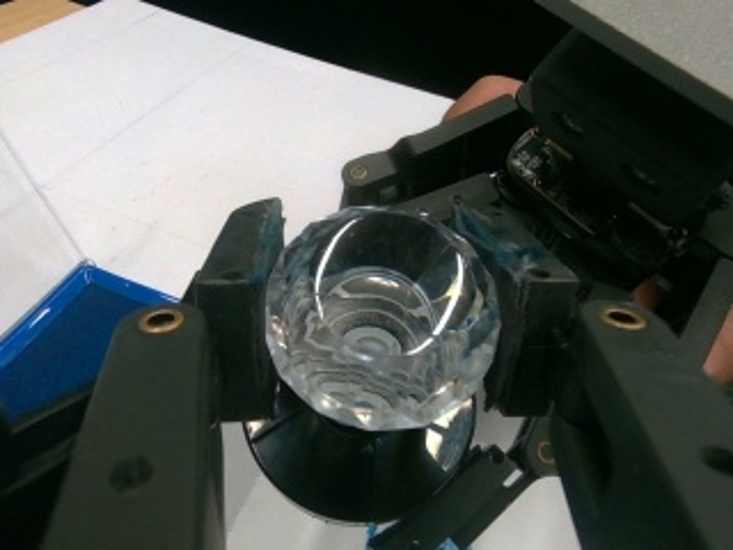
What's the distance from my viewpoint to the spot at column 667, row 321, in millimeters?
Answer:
The depth is 135 mm.
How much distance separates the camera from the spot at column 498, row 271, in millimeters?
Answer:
92 mm from the camera.
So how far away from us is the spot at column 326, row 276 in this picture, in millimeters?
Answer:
Depth: 92 mm.
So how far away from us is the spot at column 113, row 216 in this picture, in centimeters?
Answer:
About 27.5 cm from the camera.
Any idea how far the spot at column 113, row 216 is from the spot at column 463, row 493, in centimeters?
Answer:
About 24.7 cm.
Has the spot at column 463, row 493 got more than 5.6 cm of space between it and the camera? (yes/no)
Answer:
yes
